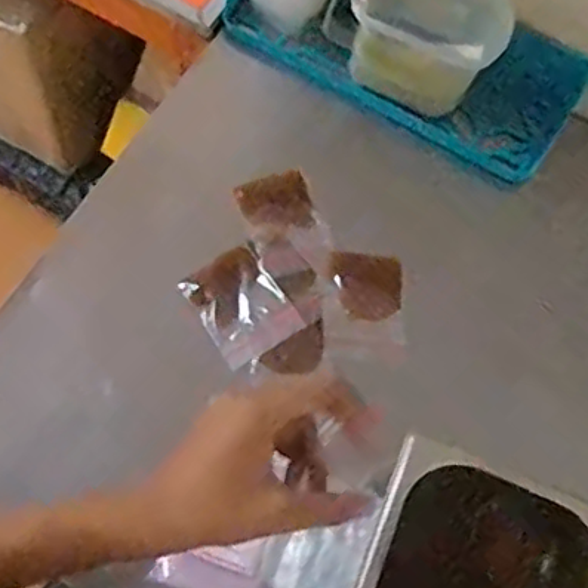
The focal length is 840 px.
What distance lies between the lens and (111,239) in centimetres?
71.7

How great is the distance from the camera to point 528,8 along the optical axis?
726mm

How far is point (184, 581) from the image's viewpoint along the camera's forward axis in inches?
23.98

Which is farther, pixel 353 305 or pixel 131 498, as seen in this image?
pixel 353 305

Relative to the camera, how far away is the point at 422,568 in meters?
0.56

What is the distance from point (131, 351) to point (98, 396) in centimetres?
4.5

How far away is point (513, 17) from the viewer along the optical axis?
2.405 feet

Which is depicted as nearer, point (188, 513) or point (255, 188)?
point (188, 513)

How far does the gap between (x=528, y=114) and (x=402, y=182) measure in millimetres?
133

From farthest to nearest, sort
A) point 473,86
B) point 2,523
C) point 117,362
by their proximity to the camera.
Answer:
point 473,86 → point 117,362 → point 2,523

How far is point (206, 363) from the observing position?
68.0 cm

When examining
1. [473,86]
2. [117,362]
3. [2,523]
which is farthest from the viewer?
[473,86]

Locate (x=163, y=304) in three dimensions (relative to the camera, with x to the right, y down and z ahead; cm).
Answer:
(-11.1, 0.9, 70.3)

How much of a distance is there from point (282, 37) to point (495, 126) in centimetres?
22.1

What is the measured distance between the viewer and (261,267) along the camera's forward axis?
704mm

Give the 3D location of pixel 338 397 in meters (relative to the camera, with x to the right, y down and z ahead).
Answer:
(0.024, 0.057, 0.463)

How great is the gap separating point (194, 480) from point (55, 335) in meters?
0.28

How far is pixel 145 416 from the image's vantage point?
663 millimetres

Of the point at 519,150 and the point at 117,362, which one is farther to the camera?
the point at 519,150

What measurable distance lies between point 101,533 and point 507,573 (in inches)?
10.84

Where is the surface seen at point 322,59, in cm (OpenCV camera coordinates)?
(2.6, -22.6, 81.6)

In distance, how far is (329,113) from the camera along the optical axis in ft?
2.77

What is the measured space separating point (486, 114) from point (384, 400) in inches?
11.18
